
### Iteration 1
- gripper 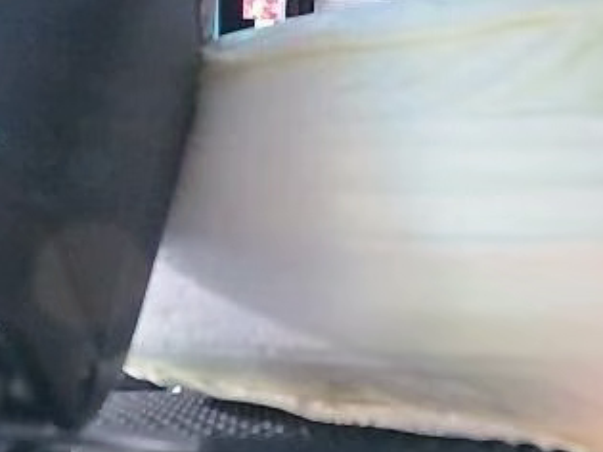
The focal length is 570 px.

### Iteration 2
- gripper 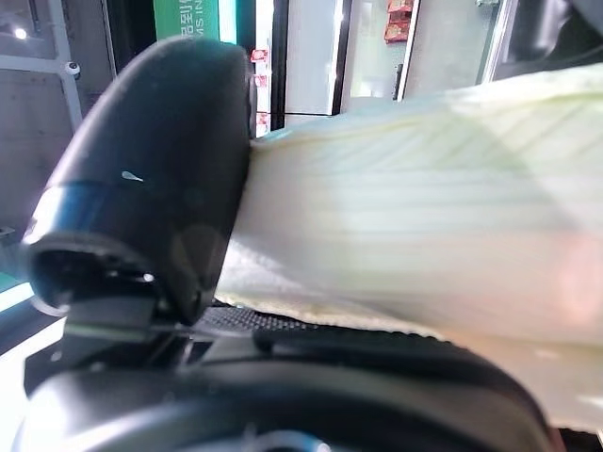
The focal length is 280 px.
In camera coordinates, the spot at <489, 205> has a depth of 73 millimetres.
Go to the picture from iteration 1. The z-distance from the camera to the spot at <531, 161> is 76 millimetres.
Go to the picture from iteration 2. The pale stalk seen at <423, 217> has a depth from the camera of 75 millimetres.
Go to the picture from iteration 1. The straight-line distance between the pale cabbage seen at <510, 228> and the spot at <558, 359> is 18 millimetres.
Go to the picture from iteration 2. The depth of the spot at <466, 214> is 74 millimetres.
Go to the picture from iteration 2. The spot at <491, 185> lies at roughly 72 millimetres from the camera.
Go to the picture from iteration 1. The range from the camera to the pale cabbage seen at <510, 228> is 77 millimetres.
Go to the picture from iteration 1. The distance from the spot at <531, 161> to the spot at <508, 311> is 19 millimetres.
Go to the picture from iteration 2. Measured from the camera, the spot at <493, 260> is 73 millimetres away.
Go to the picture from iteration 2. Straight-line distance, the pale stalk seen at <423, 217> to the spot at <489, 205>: 16 millimetres.
